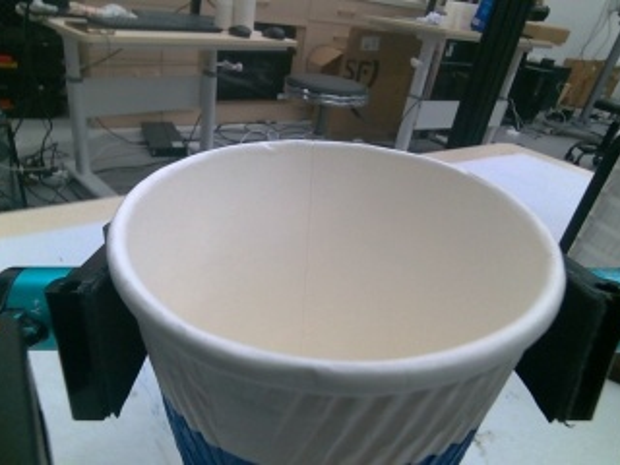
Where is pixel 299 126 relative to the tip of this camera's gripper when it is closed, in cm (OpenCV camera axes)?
(-7.6, -70.5, 266.9)

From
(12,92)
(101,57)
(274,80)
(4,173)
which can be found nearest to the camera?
(4,173)

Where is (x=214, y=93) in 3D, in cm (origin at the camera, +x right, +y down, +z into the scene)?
(-42.8, -61.7, 184.4)

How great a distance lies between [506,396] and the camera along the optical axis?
218mm

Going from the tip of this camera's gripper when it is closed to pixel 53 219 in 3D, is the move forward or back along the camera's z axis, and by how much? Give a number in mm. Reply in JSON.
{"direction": "forward", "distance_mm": 180}

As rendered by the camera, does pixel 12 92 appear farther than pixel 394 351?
Yes

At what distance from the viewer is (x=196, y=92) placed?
1.855m

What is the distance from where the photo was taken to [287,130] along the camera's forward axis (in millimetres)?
2670

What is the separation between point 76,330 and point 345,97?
148.6 centimetres

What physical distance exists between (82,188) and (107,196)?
0.193 m

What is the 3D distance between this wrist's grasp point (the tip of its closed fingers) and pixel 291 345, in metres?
0.024

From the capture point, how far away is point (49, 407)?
0.168 meters

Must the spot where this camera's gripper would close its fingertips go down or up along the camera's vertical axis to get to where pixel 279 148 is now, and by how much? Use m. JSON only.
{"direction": "up", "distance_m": 0.027}

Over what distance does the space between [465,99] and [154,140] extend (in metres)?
1.470

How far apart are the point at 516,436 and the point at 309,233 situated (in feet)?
0.534

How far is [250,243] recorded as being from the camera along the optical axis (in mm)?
100

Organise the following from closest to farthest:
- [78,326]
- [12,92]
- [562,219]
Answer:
1. [78,326]
2. [562,219]
3. [12,92]

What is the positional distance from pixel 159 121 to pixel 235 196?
2483 millimetres

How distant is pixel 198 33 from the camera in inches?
54.05

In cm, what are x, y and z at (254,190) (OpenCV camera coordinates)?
(-1.3, -1.0, 9.7)

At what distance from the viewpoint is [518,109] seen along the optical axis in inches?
154.81

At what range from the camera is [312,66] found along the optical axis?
2.627 meters

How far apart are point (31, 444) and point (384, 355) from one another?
0.077 meters

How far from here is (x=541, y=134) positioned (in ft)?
11.949

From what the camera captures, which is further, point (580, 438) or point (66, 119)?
point (66, 119)

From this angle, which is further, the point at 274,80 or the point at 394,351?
the point at 274,80

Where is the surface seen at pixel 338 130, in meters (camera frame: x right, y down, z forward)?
(0.171, -0.638, 2.660)
